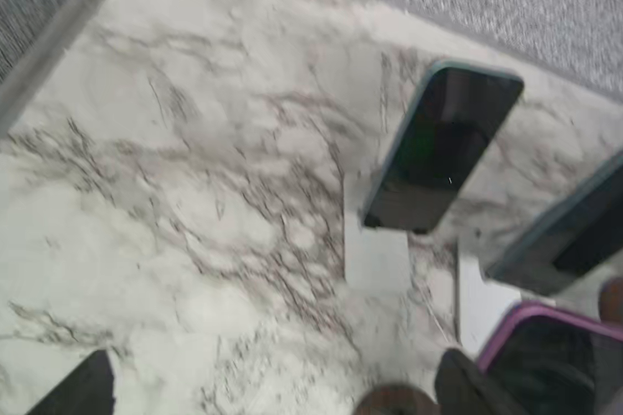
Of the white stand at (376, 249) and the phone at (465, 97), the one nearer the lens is the phone.
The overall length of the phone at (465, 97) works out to 14 centimeters.
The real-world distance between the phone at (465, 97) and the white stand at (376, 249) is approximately 16 centimeters.
